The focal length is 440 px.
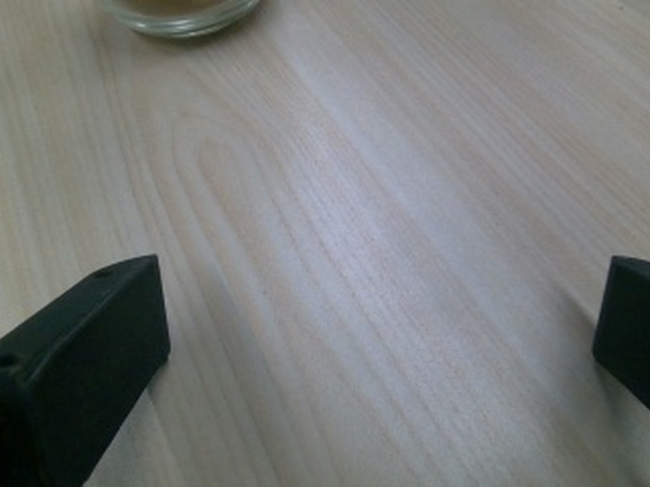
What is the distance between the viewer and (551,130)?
0.099 m

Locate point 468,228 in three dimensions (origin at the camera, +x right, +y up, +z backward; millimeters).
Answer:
(29, 3, -88)

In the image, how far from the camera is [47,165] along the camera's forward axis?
0.098 metres

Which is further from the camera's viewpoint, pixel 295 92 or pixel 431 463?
pixel 295 92

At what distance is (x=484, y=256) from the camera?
0.279ft

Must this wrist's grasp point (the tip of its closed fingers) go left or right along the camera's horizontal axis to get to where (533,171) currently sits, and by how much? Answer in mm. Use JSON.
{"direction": "right", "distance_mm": 32}

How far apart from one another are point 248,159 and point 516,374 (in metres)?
0.068

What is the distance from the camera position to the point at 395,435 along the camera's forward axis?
0.071 metres

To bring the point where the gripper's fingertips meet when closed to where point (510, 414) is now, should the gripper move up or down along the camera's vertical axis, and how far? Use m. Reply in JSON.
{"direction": "down", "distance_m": 0.022}

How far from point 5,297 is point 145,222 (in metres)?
0.028

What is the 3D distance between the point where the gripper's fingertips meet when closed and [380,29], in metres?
0.063

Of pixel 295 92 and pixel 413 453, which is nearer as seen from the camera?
pixel 413 453

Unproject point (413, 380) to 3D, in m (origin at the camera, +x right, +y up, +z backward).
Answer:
(0.015, -0.023, -0.075)

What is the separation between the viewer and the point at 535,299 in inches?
3.18

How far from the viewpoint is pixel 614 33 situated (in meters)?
0.113

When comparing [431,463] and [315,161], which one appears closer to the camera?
[431,463]

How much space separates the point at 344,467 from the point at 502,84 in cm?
9.2

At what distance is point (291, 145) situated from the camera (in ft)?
0.324

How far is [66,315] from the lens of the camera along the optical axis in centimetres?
5.2

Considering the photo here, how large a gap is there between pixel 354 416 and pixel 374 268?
0.027 m

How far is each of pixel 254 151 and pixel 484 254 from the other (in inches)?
2.10

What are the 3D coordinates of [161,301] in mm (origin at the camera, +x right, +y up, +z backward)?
(-24, -9, -67)

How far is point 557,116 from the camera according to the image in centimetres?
10.1

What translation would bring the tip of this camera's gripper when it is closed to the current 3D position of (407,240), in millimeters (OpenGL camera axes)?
(3, 7, 25)
